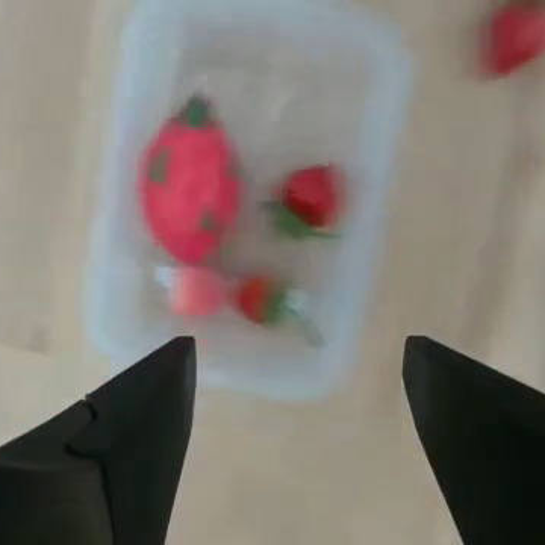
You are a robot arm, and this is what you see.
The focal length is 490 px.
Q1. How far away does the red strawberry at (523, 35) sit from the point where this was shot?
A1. 230 millimeters.

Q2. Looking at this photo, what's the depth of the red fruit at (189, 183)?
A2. 217 millimeters.

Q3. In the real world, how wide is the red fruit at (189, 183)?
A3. 45 millimeters.

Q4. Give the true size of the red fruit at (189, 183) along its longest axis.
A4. 67 millimeters.

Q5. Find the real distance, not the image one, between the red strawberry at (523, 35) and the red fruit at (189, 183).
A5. 173 millimeters.

